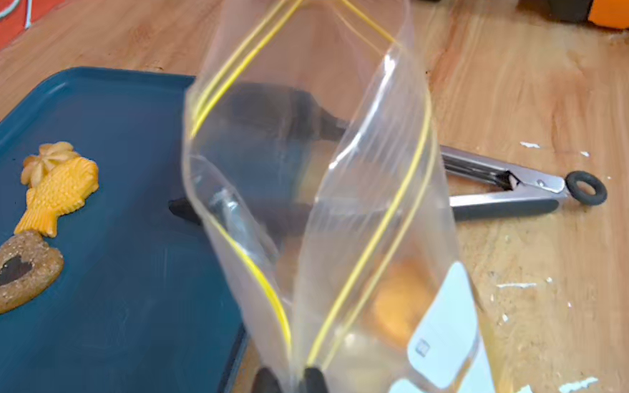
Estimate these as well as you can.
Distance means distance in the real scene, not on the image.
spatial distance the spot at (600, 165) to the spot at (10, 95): 0.49m.
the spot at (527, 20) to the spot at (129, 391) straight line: 0.40m.
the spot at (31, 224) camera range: 0.32m.
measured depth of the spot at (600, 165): 0.32m.
